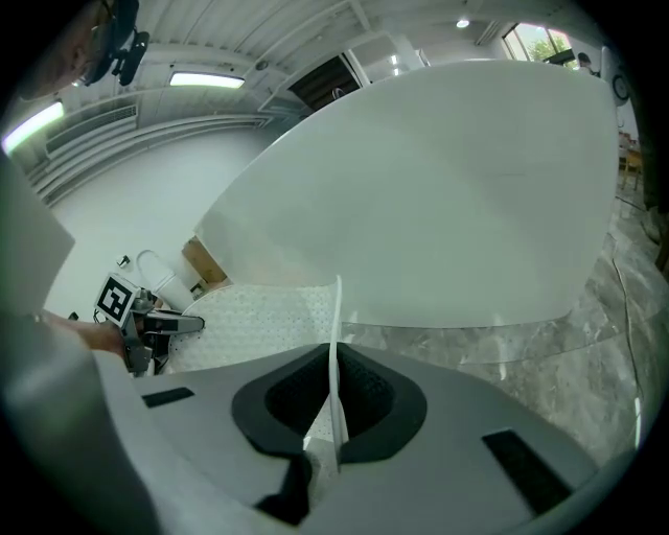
How far would I have to move to get from the surface at (184, 263) to the surface at (237, 167) in a straight line? Round it.
230cm
What's the distance between the surface at (441, 305) and the surface at (411, 140)? Round it.
36cm
Depth difference? the surface at (441, 305) vs. the surface at (384, 203). Round it.
8cm
From the camera's point of view, is the surface at (184, 263) or the surface at (229, 152) farther away?
the surface at (229, 152)
Say the depth of the surface at (233, 200). Round it.
39cm
Which is at less depth: the surface at (411, 140) or the surface at (237, 167)?
the surface at (411, 140)
Measure the straight-line distance from the surface at (233, 200) to the surface at (229, 152). Round it.
373cm
